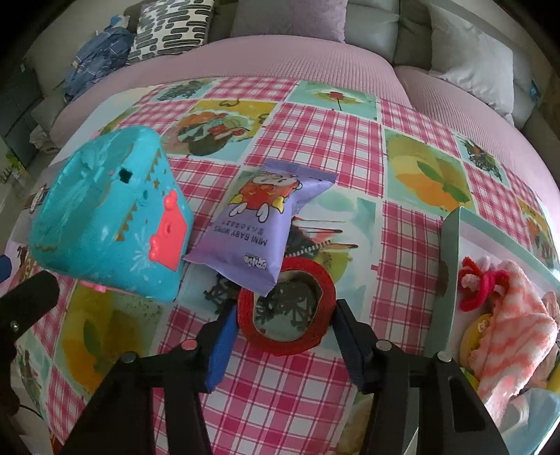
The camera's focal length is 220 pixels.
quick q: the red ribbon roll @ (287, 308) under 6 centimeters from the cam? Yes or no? No.
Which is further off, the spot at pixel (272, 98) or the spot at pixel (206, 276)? spot at pixel (272, 98)
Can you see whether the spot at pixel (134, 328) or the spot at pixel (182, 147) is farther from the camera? spot at pixel (182, 147)
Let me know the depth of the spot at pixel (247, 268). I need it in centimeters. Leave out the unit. 11.0
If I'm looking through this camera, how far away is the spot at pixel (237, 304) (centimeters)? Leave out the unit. 11.2
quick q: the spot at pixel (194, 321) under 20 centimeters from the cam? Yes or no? Yes.
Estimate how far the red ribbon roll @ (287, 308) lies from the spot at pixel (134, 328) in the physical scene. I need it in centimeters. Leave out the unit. 10.9
